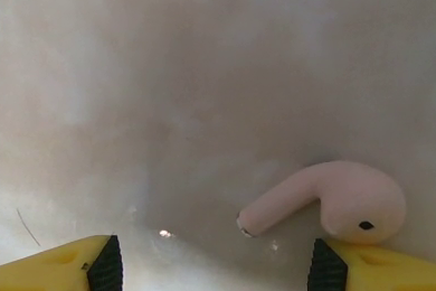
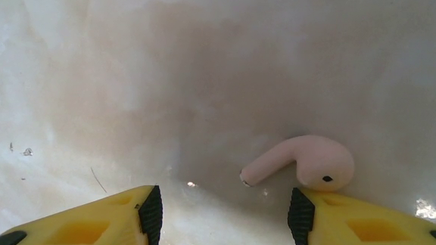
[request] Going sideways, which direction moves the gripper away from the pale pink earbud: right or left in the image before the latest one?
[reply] Left
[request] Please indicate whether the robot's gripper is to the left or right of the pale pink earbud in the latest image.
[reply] Left
